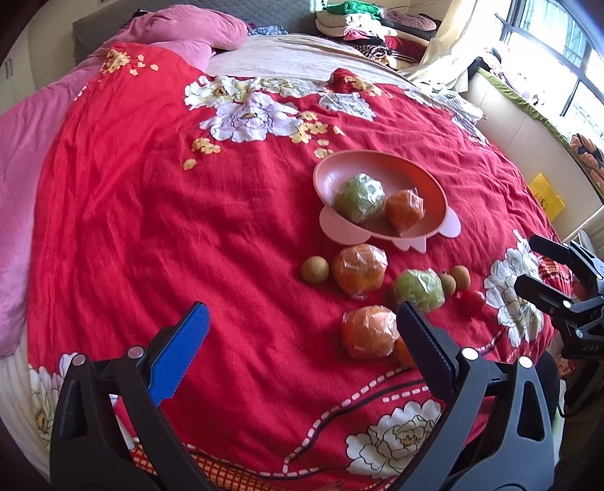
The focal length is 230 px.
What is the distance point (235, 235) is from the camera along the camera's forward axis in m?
0.20

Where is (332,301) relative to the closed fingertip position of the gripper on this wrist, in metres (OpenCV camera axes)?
(0.024, 0.012, 0.046)

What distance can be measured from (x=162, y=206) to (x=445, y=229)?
0.29 m

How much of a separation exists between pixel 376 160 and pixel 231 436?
12.33 inches

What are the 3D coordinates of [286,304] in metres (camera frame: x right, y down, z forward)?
(-0.012, 0.047, 0.169)

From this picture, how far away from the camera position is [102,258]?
0.17 metres

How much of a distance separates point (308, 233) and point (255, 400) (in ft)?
0.47

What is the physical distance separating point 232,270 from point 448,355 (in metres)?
0.16

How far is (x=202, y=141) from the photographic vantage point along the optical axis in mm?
259

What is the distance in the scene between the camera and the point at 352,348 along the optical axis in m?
0.14

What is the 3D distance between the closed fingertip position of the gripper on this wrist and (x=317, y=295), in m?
0.05

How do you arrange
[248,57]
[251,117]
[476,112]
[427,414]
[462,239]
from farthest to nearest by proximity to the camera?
[476,112] > [248,57] > [251,117] > [462,239] > [427,414]

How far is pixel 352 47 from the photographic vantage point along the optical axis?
112.8 centimetres

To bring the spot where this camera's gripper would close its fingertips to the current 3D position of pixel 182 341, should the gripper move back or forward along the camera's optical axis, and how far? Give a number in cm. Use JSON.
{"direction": "back", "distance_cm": 5.0}

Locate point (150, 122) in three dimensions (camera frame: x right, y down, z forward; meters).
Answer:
(-0.226, -0.178, 0.260)

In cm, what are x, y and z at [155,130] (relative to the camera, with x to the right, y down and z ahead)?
(-22.1, -16.9, 27.1)

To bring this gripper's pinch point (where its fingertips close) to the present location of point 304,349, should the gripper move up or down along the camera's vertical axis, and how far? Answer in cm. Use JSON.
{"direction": "down", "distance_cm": 4.0}

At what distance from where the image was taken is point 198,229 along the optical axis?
7.66 inches

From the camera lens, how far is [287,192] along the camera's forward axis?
22.9 cm

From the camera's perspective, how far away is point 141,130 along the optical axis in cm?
24.8

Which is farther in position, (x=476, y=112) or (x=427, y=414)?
(x=476, y=112)

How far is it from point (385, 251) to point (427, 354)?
141 mm

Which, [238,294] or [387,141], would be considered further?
[387,141]

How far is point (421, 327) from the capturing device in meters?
0.08

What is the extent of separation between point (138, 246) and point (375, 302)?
8.74 inches

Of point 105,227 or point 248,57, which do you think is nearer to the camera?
point 105,227

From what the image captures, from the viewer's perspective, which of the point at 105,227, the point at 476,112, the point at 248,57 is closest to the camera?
the point at 105,227
